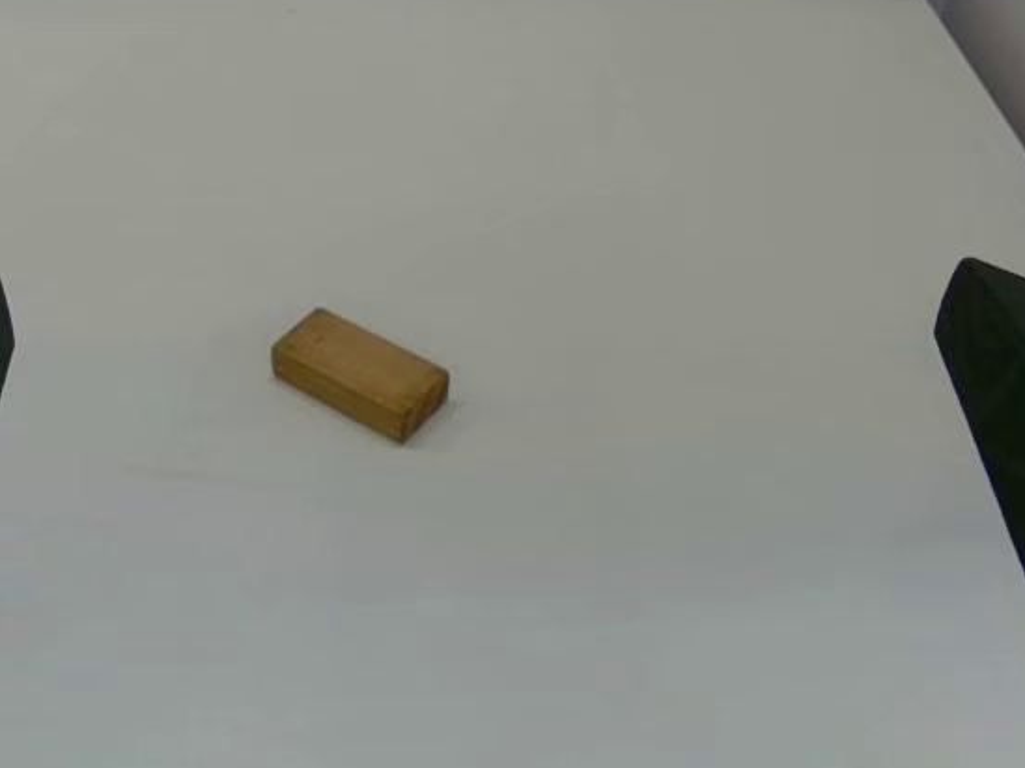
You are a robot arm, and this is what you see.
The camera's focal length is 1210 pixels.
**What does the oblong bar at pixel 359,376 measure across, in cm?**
Looks like 3.1 centimetres.

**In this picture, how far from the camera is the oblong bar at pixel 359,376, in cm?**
It's roughly 39.6 centimetres from the lens.

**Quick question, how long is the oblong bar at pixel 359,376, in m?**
Somewhere around 0.060 metres.

